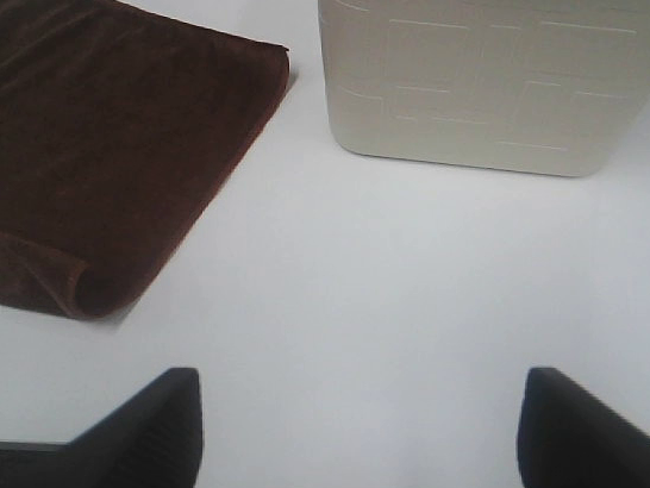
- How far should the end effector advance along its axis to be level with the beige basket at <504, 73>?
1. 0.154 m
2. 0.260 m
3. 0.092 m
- 2.
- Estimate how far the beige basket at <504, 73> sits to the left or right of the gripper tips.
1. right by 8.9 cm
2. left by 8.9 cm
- 1.
